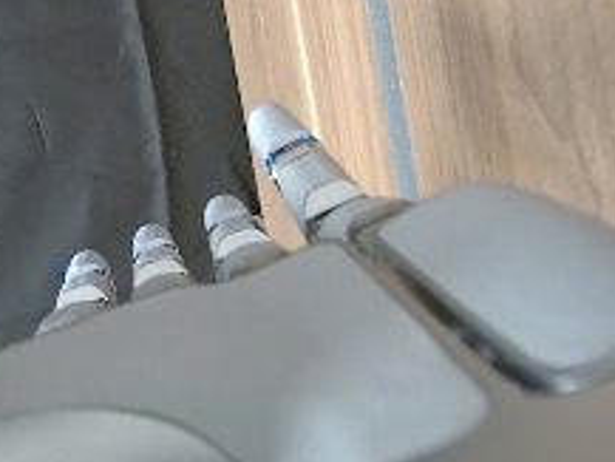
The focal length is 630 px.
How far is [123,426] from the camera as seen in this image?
0.197 ft

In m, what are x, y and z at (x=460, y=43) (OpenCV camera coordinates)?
(0.046, -0.056, 0.232)

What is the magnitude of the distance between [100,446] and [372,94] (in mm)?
258

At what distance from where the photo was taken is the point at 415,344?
6.8cm

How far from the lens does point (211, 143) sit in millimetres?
500

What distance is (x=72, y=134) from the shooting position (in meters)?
0.461

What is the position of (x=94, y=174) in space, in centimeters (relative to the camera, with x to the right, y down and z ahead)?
(-15.8, -3.7, 47.1)

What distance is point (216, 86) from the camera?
0.497m

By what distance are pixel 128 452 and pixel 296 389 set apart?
1.6 centimetres

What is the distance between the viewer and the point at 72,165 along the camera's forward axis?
46.4 centimetres

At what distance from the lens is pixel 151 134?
482 mm

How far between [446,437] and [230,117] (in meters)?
0.458

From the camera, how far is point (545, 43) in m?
0.198

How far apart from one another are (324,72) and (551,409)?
11.71 inches

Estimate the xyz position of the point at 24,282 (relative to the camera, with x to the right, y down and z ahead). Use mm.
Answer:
(-213, 42, 462)

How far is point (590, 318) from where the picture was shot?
68mm
